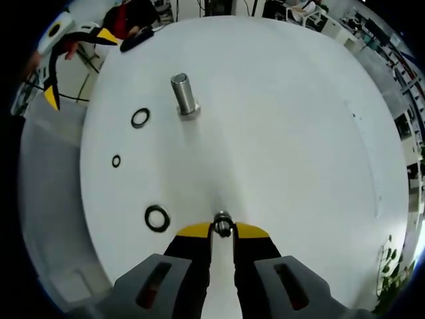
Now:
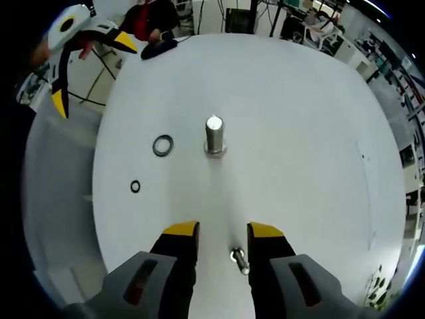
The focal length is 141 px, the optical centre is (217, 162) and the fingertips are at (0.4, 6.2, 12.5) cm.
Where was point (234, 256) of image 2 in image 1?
[219, 225]
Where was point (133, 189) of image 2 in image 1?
[114, 164]
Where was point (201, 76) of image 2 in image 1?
[177, 54]
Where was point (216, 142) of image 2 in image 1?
[186, 100]
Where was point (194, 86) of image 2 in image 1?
[169, 63]
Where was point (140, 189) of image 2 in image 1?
[121, 162]
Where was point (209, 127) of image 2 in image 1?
[174, 82]
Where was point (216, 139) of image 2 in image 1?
[185, 96]
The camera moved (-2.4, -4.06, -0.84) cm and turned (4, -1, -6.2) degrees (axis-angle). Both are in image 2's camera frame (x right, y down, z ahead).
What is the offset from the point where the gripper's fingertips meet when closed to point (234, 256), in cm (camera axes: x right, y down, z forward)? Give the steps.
In image 1: (219, 225)
Lens distortion: too large to triangulate
Depth by eye ≈ 14.3 cm
Right of the camera ≈ 2.1 cm
Down from the camera ≈ 11.4 cm
Offset = (right, down, depth) − fingertips = (2.1, 11.4, 14.3) − (0.4, 6.2, 12.5) = (1.7, 5.2, 1.8) cm
Between the fingers? no
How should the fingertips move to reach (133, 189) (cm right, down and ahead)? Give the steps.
In image 1: (114, 164)
Lens distortion: too large to triangulate
Depth by eye ≈ 17.7 cm
Right of the camera ≈ -12.3 cm
Down from the camera ≈ 4.0 cm
Offset = (right, down, depth) − fingertips = (-12.3, 4.0, 17.7) − (0.4, 6.2, 12.5) = (-12.7, -2.2, 5.2) cm
Between the fingers? no
